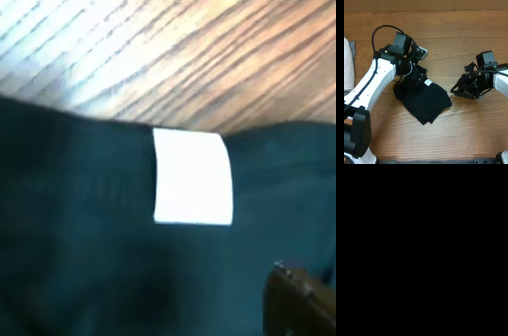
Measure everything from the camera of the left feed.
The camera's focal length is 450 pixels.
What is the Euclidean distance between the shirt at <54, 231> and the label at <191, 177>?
around 5.9 cm
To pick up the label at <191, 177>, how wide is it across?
around 3.1 cm
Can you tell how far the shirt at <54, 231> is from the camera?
around 17.7 cm
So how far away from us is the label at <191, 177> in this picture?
around 18.4 cm
